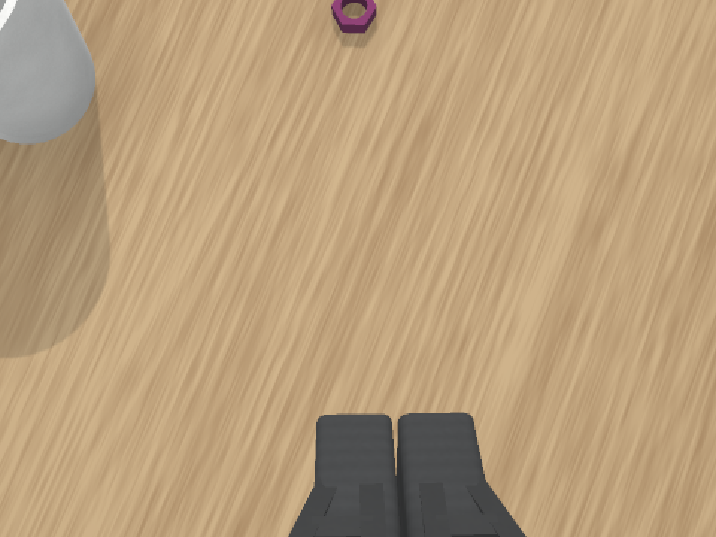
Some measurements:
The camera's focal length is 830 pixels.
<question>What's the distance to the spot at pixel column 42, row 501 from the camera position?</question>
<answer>31.8 cm</answer>
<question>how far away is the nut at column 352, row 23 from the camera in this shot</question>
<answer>33.4 cm</answer>
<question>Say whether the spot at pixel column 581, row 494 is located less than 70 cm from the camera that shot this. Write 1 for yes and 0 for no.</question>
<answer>1</answer>
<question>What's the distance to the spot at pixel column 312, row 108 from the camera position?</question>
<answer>33.9 cm</answer>
